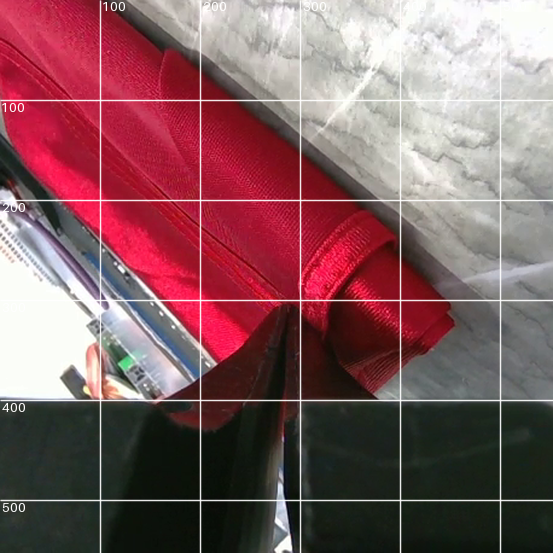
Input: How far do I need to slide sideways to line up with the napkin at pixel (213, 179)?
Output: Left: 1.6 cm
